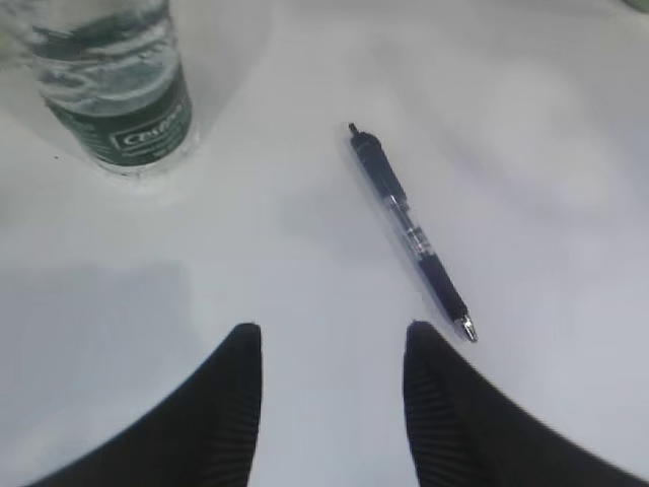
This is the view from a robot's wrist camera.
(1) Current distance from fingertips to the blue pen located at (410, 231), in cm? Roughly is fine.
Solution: 18
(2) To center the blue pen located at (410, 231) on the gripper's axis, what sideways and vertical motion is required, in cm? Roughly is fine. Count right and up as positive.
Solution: [5, -3]
